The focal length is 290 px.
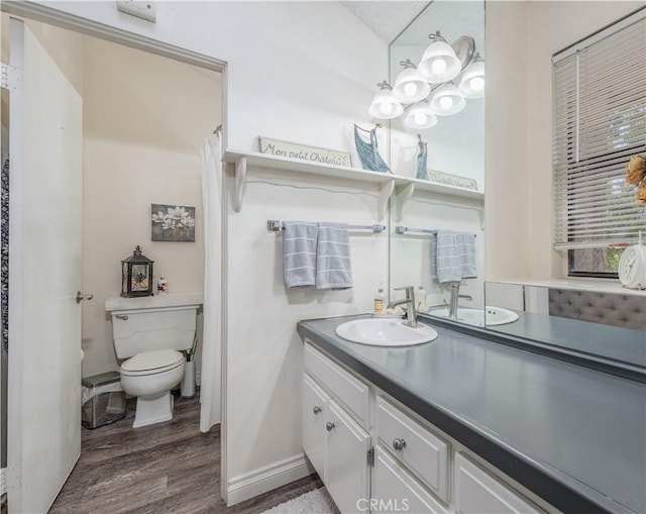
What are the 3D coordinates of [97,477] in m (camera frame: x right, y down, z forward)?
(-1.21, 1.18, 1.56)

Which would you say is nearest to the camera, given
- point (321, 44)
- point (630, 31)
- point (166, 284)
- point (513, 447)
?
point (513, 447)

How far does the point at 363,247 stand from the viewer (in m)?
1.75

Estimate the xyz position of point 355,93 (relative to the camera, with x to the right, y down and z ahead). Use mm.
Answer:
(199, -990, 1756)

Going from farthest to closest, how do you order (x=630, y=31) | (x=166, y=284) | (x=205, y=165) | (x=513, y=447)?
(x=166, y=284)
(x=205, y=165)
(x=630, y=31)
(x=513, y=447)

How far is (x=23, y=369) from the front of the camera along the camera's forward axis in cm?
114

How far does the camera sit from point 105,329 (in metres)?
2.34

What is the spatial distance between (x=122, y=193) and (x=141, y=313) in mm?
1012

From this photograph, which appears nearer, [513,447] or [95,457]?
[513,447]

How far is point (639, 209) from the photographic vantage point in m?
1.03

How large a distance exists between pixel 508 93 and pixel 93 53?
3018 millimetres

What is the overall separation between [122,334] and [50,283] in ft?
3.28

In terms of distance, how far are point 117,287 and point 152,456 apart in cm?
133

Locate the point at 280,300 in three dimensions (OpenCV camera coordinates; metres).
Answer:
(-0.23, 0.23, 1.53)

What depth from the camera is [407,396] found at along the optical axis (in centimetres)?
79

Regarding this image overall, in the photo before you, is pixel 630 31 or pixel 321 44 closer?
pixel 630 31

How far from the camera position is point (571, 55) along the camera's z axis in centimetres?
129

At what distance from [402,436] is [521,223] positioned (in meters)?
1.18

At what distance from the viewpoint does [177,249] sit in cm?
259

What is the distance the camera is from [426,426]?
2.51ft

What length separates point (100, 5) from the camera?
1145 millimetres

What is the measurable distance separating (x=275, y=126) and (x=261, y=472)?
178 centimetres

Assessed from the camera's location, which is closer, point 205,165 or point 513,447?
point 513,447
